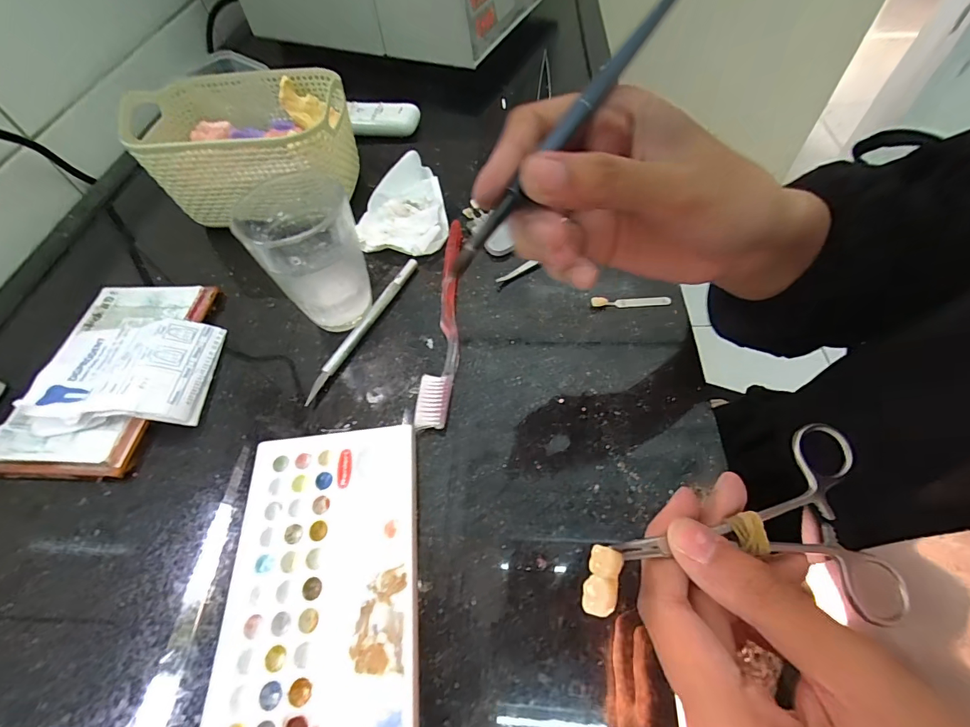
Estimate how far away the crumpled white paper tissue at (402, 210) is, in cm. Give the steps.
Edge pixels: (410, 150), (409, 256)
Physical span across the view: about 9.4 cm
Span in the image = sqrt((410 - 409)^2 + (256 - 150)^2) = 106 px
Focal length: about 420 px
Distance = focal length * physical span / span in the image = 420 * 9.4 / 106 = 37.2 cm
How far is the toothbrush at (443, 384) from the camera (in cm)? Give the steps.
Edge pixels: (459, 221), (419, 431)
Physical span across the view: about 15.7 cm
Span in the image = sqrt((459 - 419)^2 + (431 - 221)^2) = 214 px
Distance = focal length * physical span / span in the image = 420 * 15.7 / 214 = 30.8 cm
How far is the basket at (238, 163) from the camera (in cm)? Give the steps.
Edge pixels: (120, 141), (356, 142)
Physical span across the view: about 21.3 cm
Span in the image = sqrt((356 - 120)^2 + (142 - 141)^2) = 236 px
Distance = focal length * physical span / span in the image = 420 * 21.3 / 236 = 37.9 cm
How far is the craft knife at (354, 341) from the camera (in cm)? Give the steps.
Edge pixels: (417, 261), (306, 399)
Physical span across the view: about 13.1 cm
Span in the image = sqrt((417 - 306)^2 + (399 - 261)^2) = 177 px
Distance = focal length * physical span / span in the image = 420 * 13.1 / 177 = 31.1 cm
